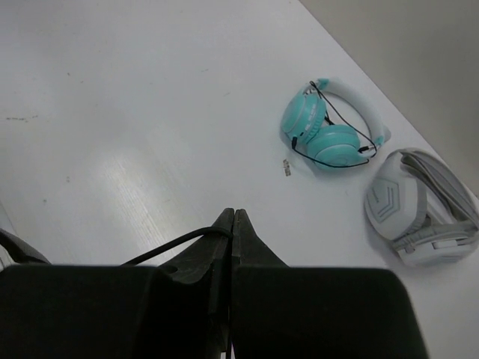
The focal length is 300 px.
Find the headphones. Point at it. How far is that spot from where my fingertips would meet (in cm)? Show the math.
Where the fingertips would meet: at (234, 215), depth: about 14.9 cm
Headphones: at (333, 145), depth: about 46.1 cm
Ahead = object depth - fingertip depth = 46.1 - 14.9 = 31.2 cm
Right of the fingertips: about 14.3 cm
Down from the fingertips: about -6.9 cm
Distance = sqrt(ahead^2 + right^2 + down^2) = sqrt(31.2^2 + 14.3^2 + (-6.9)^2) = 35.0 cm
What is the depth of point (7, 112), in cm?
43.3
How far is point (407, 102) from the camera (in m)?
0.598
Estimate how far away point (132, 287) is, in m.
0.032
